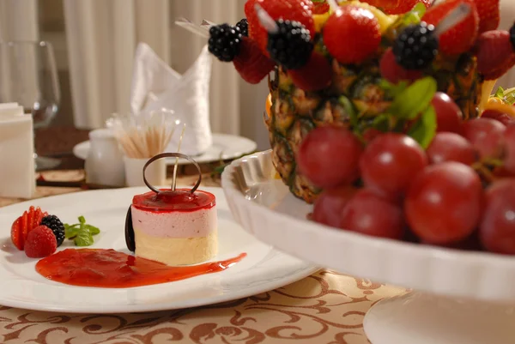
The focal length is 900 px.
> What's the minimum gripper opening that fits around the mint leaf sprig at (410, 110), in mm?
Around 29 mm
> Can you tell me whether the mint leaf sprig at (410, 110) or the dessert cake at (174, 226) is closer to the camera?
The mint leaf sprig
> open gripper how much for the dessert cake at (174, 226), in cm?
Around 6.9 cm
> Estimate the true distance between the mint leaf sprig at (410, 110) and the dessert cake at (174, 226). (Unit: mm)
Around 294 mm
